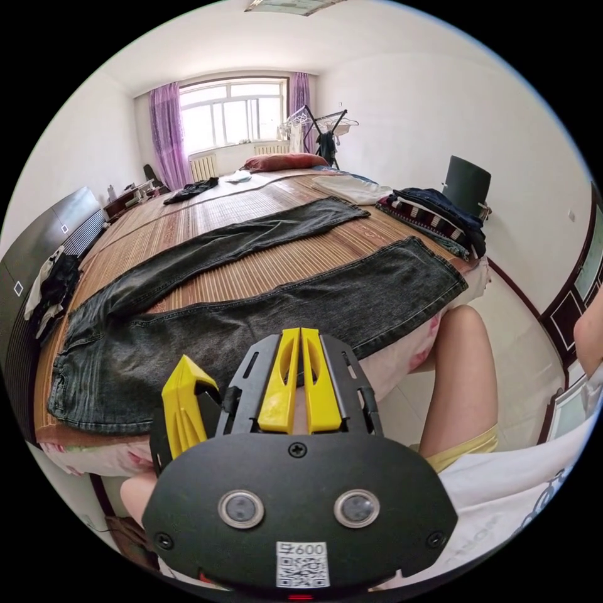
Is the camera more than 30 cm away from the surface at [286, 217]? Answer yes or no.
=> Yes
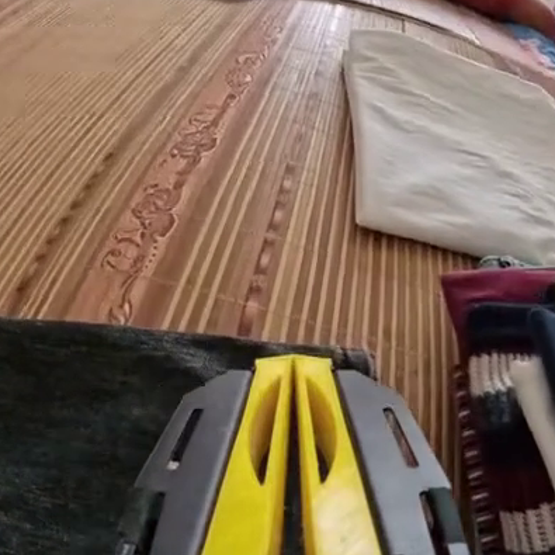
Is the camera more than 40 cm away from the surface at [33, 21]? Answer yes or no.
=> Yes
